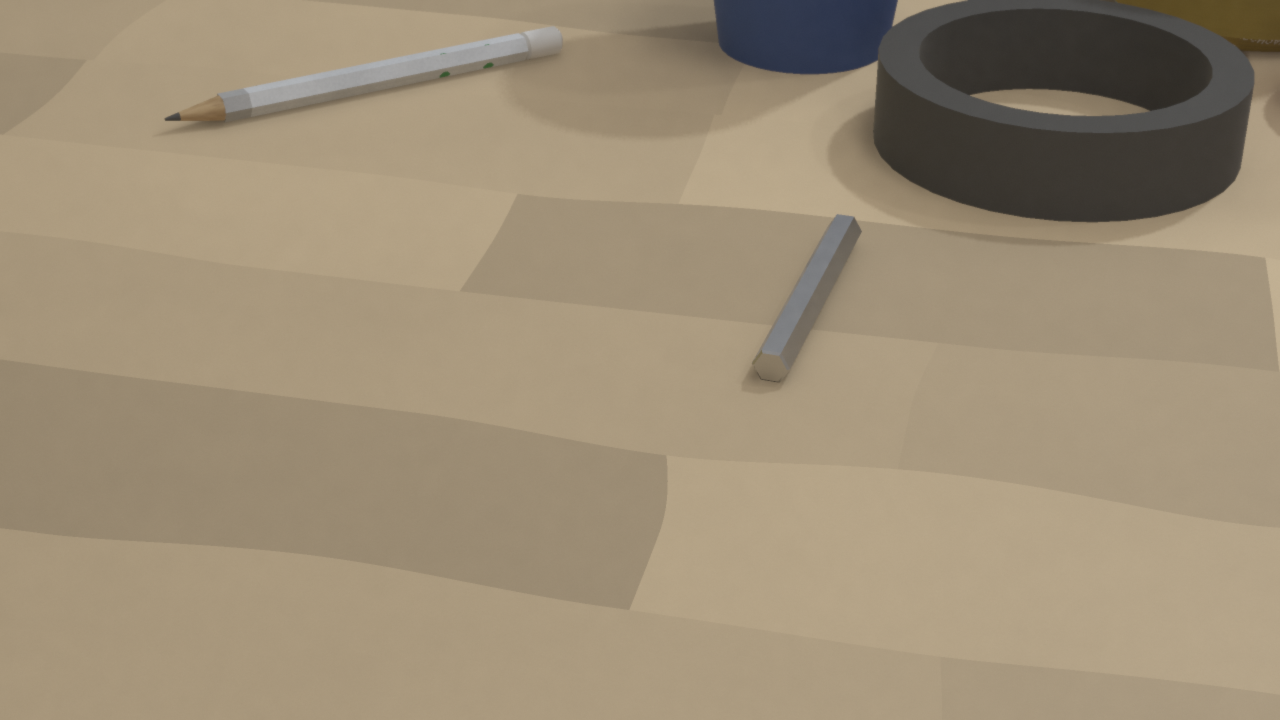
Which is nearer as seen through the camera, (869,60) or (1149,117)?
(1149,117)

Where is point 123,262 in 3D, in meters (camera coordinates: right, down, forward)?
(-0.123, -0.023, 0.500)

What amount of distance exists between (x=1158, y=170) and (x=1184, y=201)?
0.046 ft

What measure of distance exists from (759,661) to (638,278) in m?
0.15

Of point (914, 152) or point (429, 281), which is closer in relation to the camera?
point (429, 281)

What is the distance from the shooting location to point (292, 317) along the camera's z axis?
47.7cm

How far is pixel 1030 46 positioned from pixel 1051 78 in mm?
12

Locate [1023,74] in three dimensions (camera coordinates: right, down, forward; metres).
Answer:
(0.108, -0.081, 0.596)

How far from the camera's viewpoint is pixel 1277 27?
61.5 centimetres

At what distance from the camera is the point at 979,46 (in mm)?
587

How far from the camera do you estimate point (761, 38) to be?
604mm

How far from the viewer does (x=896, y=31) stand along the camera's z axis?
570 millimetres

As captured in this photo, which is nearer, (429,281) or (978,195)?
(429,281)

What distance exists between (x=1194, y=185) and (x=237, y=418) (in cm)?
24.6

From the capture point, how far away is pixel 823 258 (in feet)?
1.60

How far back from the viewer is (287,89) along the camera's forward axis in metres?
0.58

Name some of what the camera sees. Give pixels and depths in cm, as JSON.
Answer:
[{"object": "pencil", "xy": [373, 76], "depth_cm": 58.8}]

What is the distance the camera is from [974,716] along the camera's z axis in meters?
0.36
